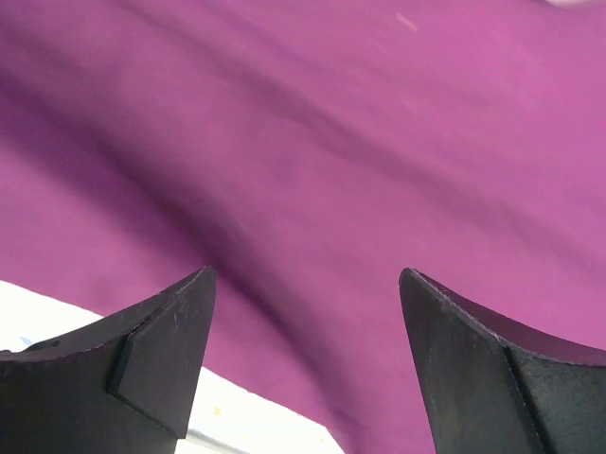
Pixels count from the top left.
Camera distance of the spot at (479, 424)? [cm]
Answer:
8.1 centimetres.
Say how far the spot at (227, 121) is from the spot at (393, 180). [cm]
Answer:
11.7 centimetres.
Quick sanity check: the spot at (116, 426) more than 5 centimetres out from the camera?
Answer:
Yes.
how far is it the spot at (218, 141) to the spot at (236, 386)
[cm]
Answer:
21.0 centimetres.
What's the range from the camera to the spot at (202, 329)? [cm]
Answer:
13.1 centimetres.
The spot at (479, 424) and the spot at (116, 426): distance? [cm]
Answer:
7.6 centimetres.
Please determine whether the spot at (393, 180) is closer to the camera than the spot at (236, 386).
Answer:
Yes.
How far into the scene is the spot at (227, 121), counting from the camera? [cm]
Answer:
24.2 centimetres.
